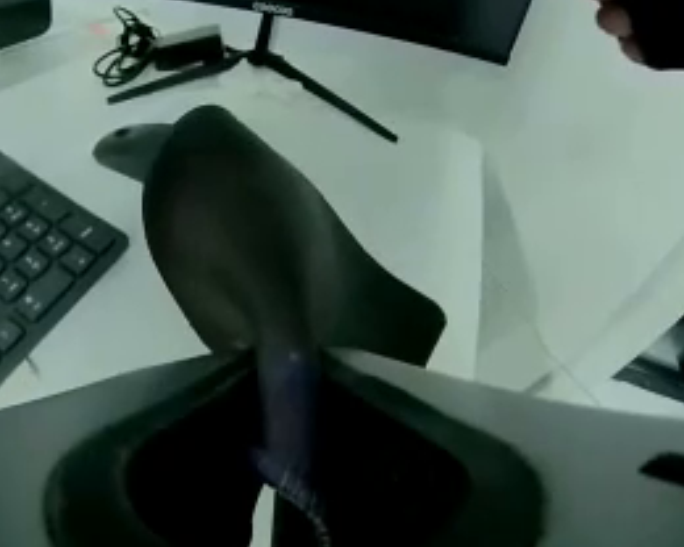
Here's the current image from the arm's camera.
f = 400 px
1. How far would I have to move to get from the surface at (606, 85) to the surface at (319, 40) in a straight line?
I'd say 0.410m.
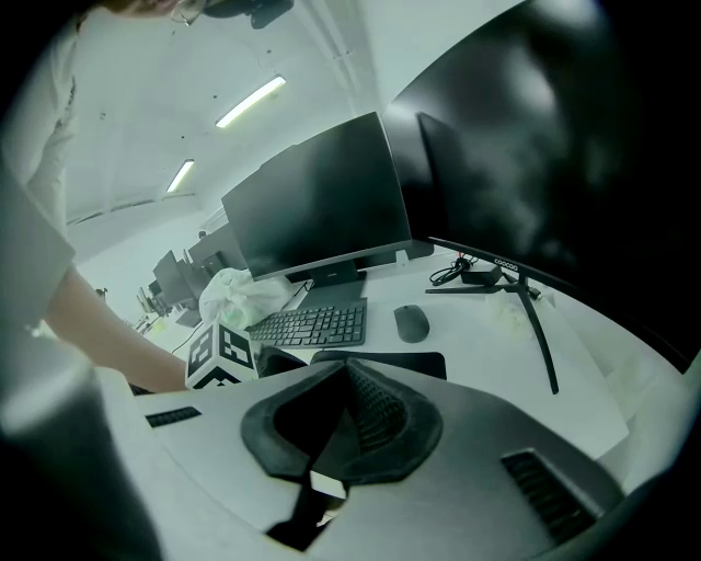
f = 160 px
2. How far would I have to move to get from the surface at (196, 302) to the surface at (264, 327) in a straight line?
I'd say 0.827m.
